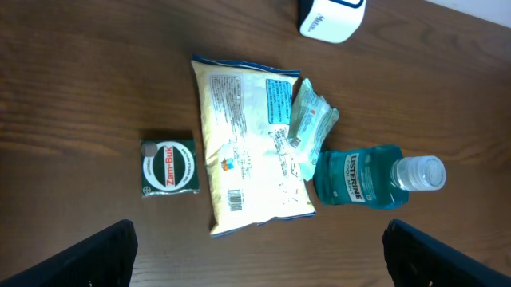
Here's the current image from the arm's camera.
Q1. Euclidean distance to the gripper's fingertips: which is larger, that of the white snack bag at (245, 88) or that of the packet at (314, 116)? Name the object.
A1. the packet

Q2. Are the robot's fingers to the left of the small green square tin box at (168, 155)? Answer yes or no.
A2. no

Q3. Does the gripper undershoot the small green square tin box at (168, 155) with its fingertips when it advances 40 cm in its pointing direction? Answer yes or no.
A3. no

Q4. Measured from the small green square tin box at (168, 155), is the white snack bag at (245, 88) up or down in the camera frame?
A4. up

